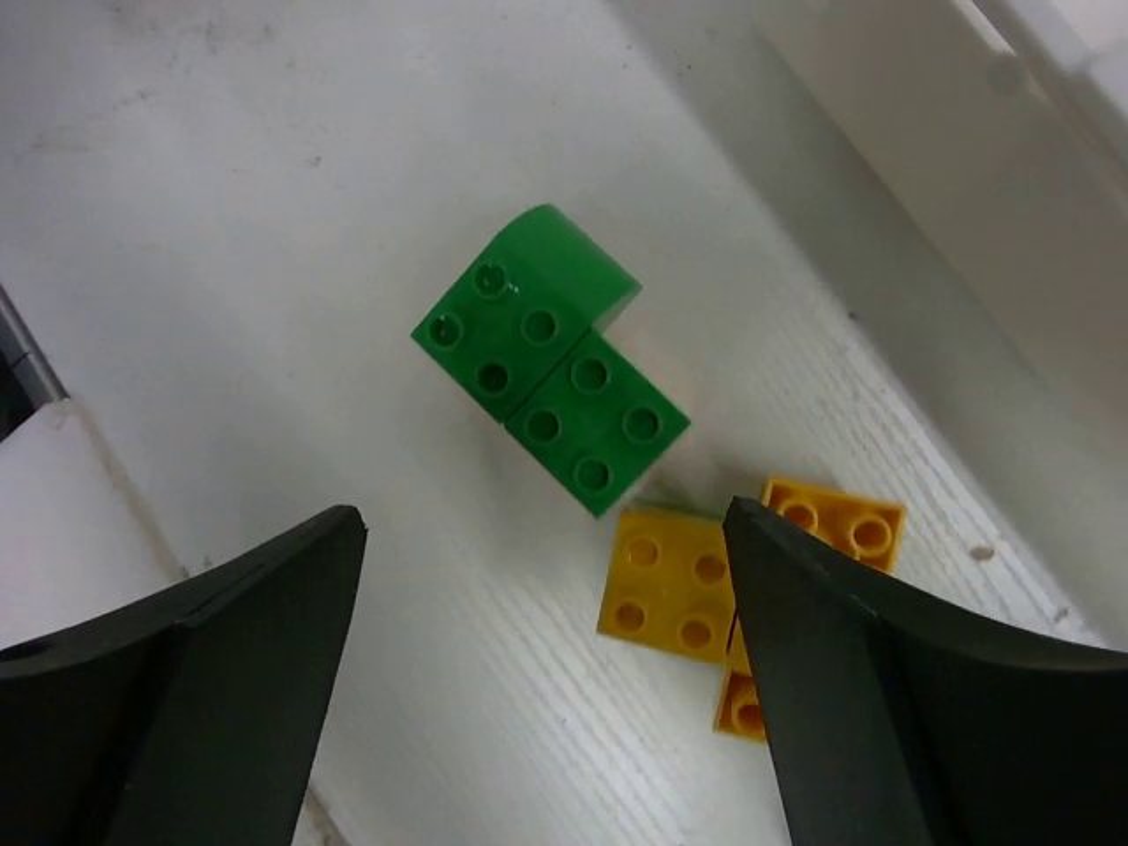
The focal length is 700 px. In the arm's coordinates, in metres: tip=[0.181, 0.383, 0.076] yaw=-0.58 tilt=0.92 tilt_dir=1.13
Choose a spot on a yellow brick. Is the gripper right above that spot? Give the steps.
Yellow brick: pixel (667, 598)
Where the gripper would land: (582, 500)
Gap right in the picture: about 0.025 m
Gap up in the picture: about -0.021 m
Picture right, in the arm's axes = (cos(yaw), sin(yaw)) = (cos(-0.58), sin(-0.58)) = (0.836, -0.548)
Picture up, in the arm's axes = (-sin(yaw), cos(yaw)) = (0.548, 0.836)
Move = gap right * picture right + gap up * picture up = 0.025 * (0.836, -0.548) + (-0.021) * (0.548, 0.836) = (0.009, -0.031) m
Goal = tip + move = (0.181, 0.383) + (0.009, -0.031) = (0.190, 0.352) m
Distance to move = sqrt(0.009^2 + (-0.031)^2) = 0.032 m
Lined up (within 0.02 m)? 0.032 >= 0.02, so no
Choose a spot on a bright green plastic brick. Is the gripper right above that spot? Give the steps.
Bright green plastic brick: pixel (596, 423)
Where the gripper would land: (582, 500)
Gap right in the picture: about 0.010 m
Gap up in the picture: about 0.020 m
Picture right, in the arm's axes = (cos(yaw), sin(yaw)) = (cos(-0.58), sin(-0.58)) = (0.836, -0.548)
Picture up, in the arm's axes = (-sin(yaw), cos(yaw)) = (0.548, 0.836)
Move = gap right * picture right + gap up * picture up = 0.010 * (0.836, -0.548) + 0.020 * (0.548, 0.836) = (0.019, 0.011) m
Goal = tip + move = (0.181, 0.383) + (0.019, 0.011) = (0.200, 0.394) m
Distance to move = sqrt(0.019^2 + 0.011^2) = 0.022 m
Lined up (within 0.02 m)? 0.022 >= 0.02, so no
